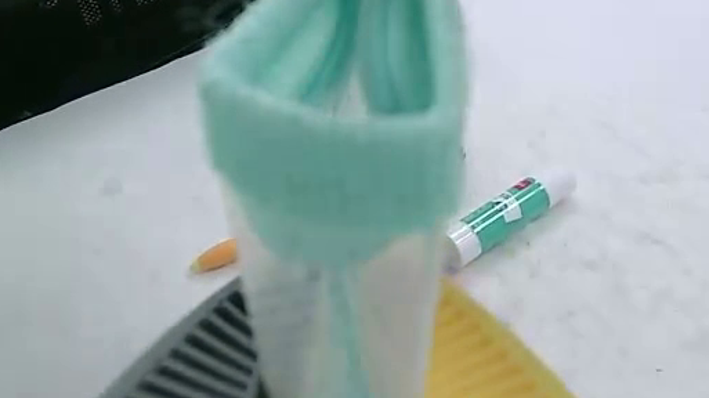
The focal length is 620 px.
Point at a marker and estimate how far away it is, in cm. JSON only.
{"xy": [507, 210], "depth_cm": 30.8}
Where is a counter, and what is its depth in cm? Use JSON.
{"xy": [673, 71], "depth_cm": 40.8}
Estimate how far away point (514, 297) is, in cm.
28.4
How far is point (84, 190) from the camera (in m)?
0.377
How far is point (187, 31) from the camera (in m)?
0.656
